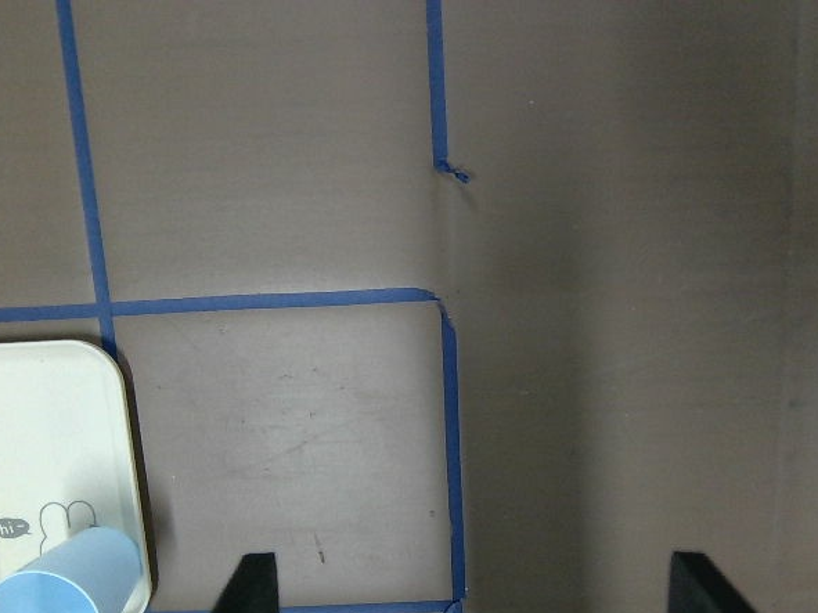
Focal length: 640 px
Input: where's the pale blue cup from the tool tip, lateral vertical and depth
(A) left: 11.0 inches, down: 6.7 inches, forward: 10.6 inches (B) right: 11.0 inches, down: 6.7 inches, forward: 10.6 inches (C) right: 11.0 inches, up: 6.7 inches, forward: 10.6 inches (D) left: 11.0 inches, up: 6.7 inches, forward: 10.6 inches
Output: (A)
